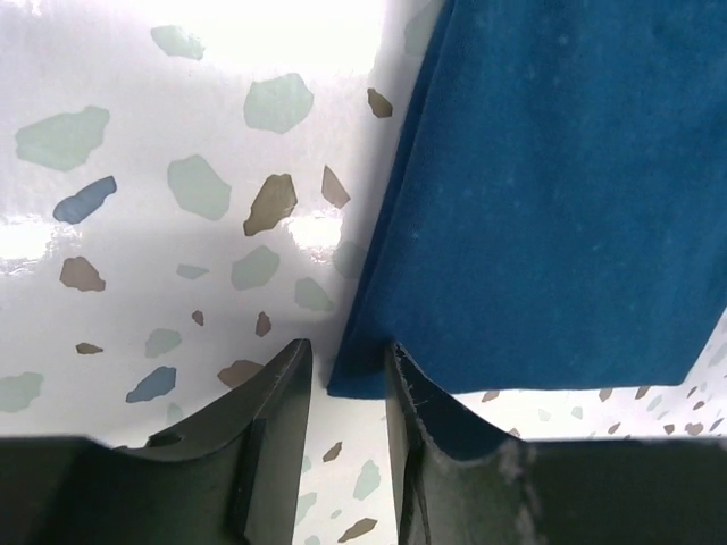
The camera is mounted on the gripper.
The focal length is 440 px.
### depth of pixel column 360, row 93
approx. 12.7 cm

### Is it more than 16 cm from the camera to pixel column 710, row 279? Reply YES or NO.
YES

### Need depth of pixel column 584, row 403 from the camera.
approx. 24.7 cm

### I'd like to know which is nearer the camera: pixel column 704, row 414 or pixel column 543, row 258.
pixel column 543, row 258

